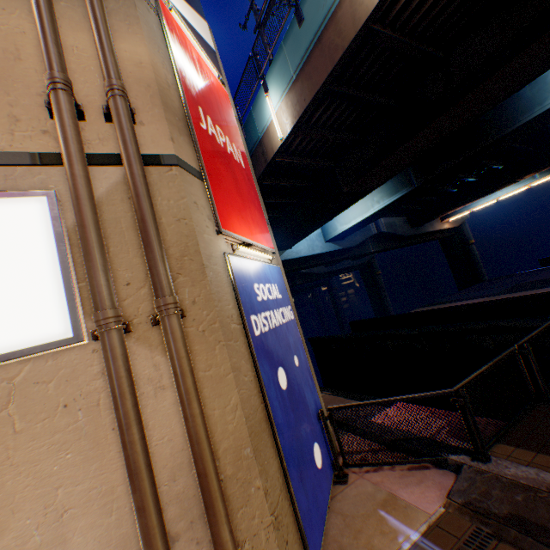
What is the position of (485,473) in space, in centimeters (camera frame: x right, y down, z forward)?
(323, 304, 422)

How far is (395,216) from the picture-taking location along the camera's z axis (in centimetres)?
2747

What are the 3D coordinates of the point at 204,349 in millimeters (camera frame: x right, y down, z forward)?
(-821, 861, 3184)

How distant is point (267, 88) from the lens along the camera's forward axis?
400 inches

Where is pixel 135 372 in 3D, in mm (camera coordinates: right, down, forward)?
(-1441, 1007, 2838)

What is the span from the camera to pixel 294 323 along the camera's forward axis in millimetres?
6129

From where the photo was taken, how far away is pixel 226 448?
9.95 feet

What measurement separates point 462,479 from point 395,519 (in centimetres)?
123

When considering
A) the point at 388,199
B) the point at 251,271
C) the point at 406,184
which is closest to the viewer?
the point at 251,271

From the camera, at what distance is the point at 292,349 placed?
544 centimetres

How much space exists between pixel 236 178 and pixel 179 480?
4896mm

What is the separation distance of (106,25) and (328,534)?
7.55 metres

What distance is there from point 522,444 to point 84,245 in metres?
7.05

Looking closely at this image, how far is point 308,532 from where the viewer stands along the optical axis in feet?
11.9

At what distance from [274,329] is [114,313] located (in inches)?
110

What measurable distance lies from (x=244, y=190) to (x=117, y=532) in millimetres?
5325

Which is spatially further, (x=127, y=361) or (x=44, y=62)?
(x=44, y=62)

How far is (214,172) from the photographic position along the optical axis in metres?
4.54

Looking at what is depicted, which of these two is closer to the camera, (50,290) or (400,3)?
(50,290)

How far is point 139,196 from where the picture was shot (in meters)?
2.93

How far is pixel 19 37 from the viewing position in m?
3.15

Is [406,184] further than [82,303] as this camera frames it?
Yes

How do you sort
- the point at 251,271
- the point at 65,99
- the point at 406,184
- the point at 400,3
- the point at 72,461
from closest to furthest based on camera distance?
1. the point at 72,461
2. the point at 65,99
3. the point at 251,271
4. the point at 400,3
5. the point at 406,184
